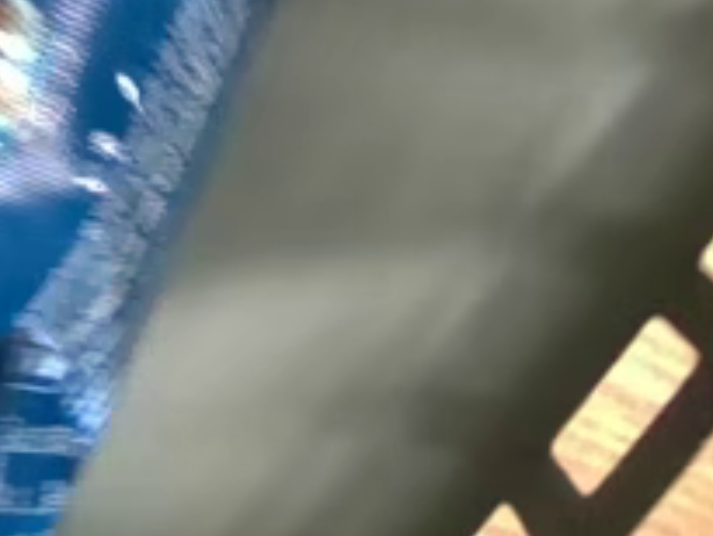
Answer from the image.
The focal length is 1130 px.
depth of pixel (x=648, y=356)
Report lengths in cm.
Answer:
The camera is 16.8cm from pixel (x=648, y=356).
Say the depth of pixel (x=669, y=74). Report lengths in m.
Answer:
Its depth is about 0.170m.
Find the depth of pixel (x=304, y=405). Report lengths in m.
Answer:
It's 0.186m away.
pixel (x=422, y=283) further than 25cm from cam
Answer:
no
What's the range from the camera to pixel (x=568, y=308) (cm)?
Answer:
Pixel (x=568, y=308) sits about 18.1cm away.
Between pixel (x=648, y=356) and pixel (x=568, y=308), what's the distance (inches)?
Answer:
Around 0.7in, point to point.
